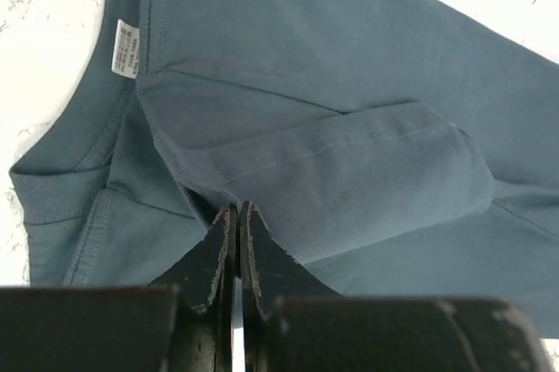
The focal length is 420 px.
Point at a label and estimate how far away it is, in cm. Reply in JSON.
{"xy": [127, 38], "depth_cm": 21.5}
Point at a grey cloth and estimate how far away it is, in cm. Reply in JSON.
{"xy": [398, 138], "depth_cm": 27.1}
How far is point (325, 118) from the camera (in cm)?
26.4
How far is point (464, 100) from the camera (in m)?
0.310
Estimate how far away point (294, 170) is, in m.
0.238
